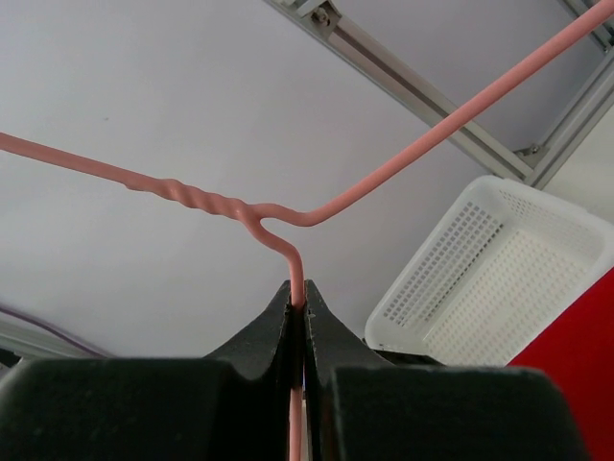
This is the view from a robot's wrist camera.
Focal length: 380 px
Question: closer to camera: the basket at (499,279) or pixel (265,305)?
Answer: Should be the basket at (499,279).

